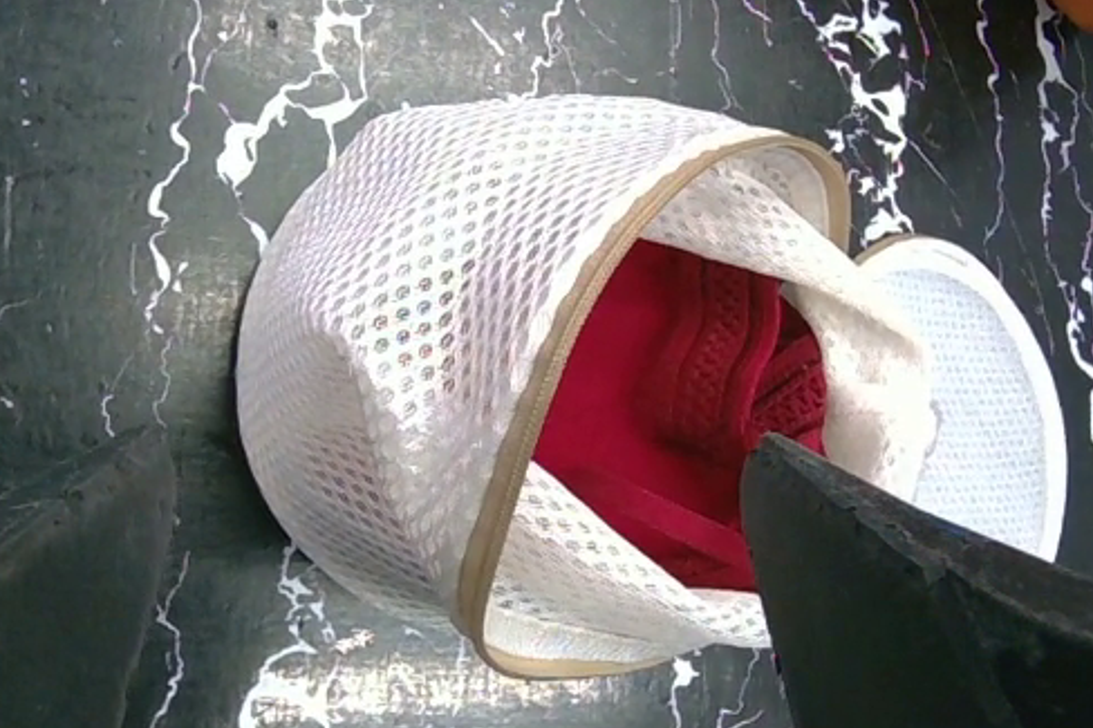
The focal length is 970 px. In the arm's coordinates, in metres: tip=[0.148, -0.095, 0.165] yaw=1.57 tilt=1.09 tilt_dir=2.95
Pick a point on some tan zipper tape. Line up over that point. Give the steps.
Tan zipper tape: pixel (536, 399)
Going straight down, the gripper lands at: (392, 465)
Offset right in the picture ≈ 0.016 m
Offset up in the picture ≈ 0.011 m
Picture right, in the arm's axes = (cos(yaw), sin(yaw)) = (cos(1.57), sin(1.57)) = (0.001, 1.000)
Picture up, in the arm's axes = (-sin(yaw), cos(yaw)) = (-1.000, 0.001)
Move = offset right · picture right + offset up · picture up = 0.016 · (0.001, 1.000) + 0.011 · (-1.000, 0.001) = (-0.011, 0.016) m
Goal = tip + move = (0.148, -0.095) + (-0.011, 0.016) = (0.137, -0.079) m
Length of the move = √((-0.011)² + 0.016²) = 0.019 m
Lined up already (within 0.02 m)? 0.019 < 0.02, so yes
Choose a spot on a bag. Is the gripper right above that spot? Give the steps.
Bag: pixel (449, 247)
Going straight down, the gripper lands at: (392, 465)
Offset right in the picture ≈ 0.010 m
Offset up in the picture ≈ 0.043 m
Picture right, in the arm's axes = (cos(yaw), sin(yaw)) = (cos(1.57), sin(1.57)) = (0.001, 1.000)
Picture up, in the arm's axes = (-sin(yaw), cos(yaw)) = (-1.000, 0.001)
Move = offset right · picture right + offset up · picture up = 0.010 · (0.001, 1.000) + 0.043 · (-1.000, 0.001) = (-0.043, 0.010) m
Goal = tip + move = (0.148, -0.095) + (-0.043, 0.010) = (0.105, -0.085) m
Length of the move = √((-0.043)² + 0.010²) = 0.044 m
Lined up (within 0.02 m)? 0.044 ≥ 0.02, so no
